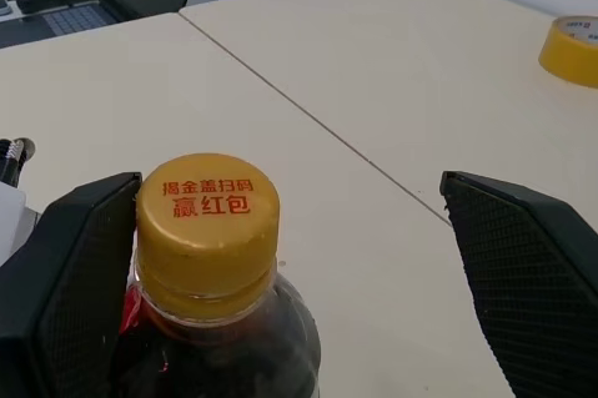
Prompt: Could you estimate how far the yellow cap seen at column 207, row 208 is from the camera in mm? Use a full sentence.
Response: The camera depth at the yellow cap seen at column 207, row 208 is 91 mm.

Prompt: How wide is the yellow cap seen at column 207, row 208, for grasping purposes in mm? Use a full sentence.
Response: The true width of the yellow cap seen at column 207, row 208 is 26 mm.

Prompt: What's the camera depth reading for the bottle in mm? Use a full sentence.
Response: The camera is separated from the bottle by 104 mm.

